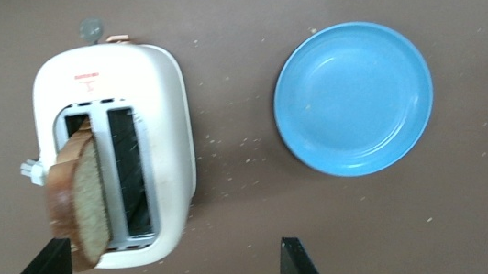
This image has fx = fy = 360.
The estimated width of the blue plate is 19.9cm.
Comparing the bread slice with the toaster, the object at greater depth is the toaster.
